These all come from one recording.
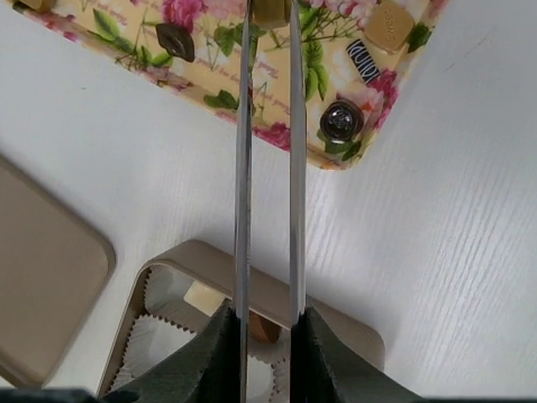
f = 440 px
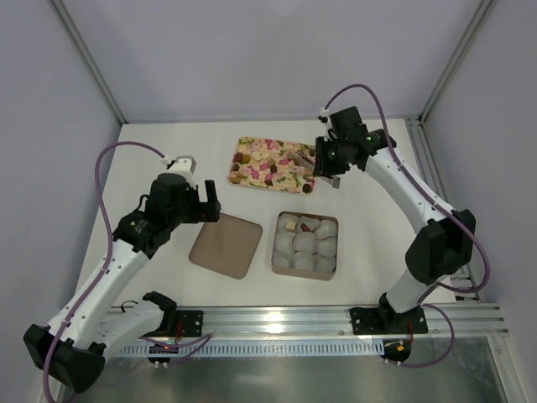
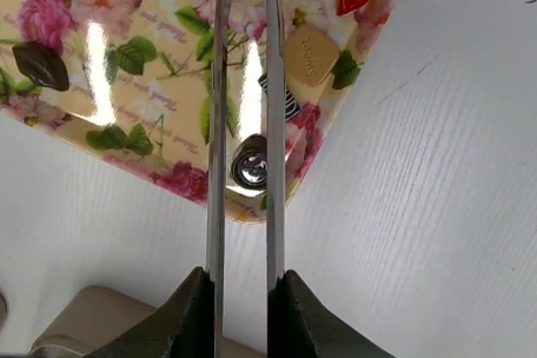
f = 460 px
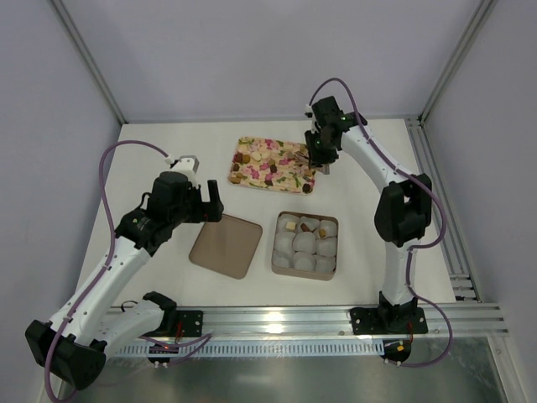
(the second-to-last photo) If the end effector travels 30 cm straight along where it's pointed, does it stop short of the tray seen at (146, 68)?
No.
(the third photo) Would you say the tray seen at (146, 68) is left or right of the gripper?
The answer is left.
